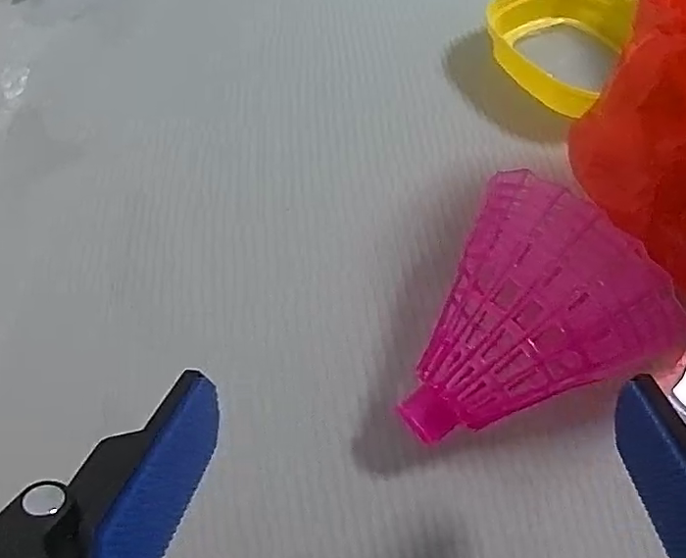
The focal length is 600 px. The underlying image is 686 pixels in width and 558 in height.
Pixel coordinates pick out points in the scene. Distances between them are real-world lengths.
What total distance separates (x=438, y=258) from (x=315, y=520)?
88mm

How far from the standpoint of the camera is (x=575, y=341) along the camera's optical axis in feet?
0.454

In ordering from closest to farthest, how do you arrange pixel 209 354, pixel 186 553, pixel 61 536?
1. pixel 61 536
2. pixel 186 553
3. pixel 209 354

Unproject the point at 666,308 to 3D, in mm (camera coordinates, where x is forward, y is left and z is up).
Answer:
(136, -81, -9)

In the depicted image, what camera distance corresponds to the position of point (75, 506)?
7.7 cm

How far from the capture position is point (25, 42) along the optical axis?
0.253 meters

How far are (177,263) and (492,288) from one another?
10.0cm

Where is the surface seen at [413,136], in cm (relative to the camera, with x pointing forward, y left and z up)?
(21.1, -2.5, 5.1)

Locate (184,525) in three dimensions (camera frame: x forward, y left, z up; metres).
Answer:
(0.148, 0.043, -0.066)

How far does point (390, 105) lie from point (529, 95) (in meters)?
0.056

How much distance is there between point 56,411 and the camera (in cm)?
16.4

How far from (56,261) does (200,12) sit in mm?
138

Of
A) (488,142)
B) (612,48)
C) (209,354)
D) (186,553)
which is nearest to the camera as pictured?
(186,553)

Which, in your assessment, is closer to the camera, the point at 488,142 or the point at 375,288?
the point at 375,288

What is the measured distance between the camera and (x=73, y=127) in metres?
0.221

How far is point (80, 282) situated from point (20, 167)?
2.61 inches

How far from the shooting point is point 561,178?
0.656 feet

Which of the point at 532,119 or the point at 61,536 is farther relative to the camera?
the point at 532,119

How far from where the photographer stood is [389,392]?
0.165 m

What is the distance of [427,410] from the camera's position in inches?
5.70

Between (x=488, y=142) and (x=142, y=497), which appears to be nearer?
(x=142, y=497)

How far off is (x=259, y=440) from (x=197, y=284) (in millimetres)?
53

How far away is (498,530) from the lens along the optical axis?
0.144m
